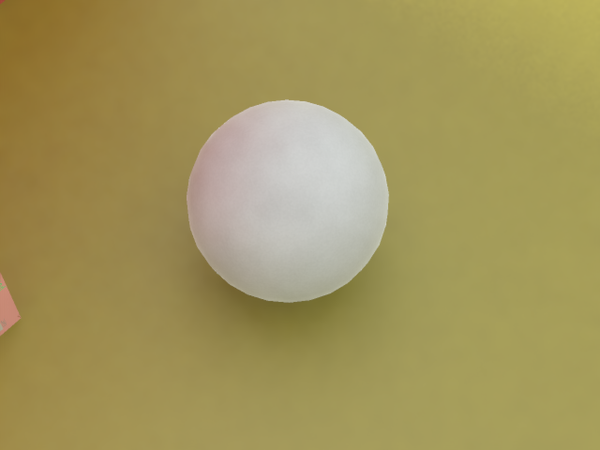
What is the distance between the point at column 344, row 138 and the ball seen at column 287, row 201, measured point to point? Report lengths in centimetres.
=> 3.1 centimeters
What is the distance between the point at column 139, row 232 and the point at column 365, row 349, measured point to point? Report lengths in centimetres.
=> 9.3 centimeters
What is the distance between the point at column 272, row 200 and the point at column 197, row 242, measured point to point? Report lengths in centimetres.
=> 3.9 centimeters
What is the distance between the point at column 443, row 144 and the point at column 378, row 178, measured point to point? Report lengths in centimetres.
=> 7.2 centimeters
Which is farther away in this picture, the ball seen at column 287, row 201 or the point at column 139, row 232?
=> the point at column 139, row 232
